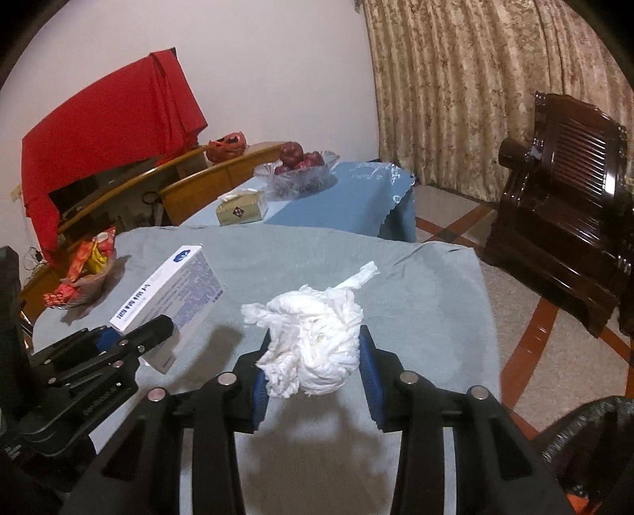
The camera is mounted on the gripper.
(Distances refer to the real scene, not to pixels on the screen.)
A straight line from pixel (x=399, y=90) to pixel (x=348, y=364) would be 241.4cm long.
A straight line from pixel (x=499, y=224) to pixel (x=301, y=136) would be 157.0cm long.
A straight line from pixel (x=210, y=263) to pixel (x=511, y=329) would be 103.5cm long.
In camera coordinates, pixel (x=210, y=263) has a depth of 45.4cm.
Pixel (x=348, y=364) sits 10.6cm from the camera.
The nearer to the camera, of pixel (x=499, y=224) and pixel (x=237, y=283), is pixel (x=237, y=283).
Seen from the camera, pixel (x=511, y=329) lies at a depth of 70.4cm.
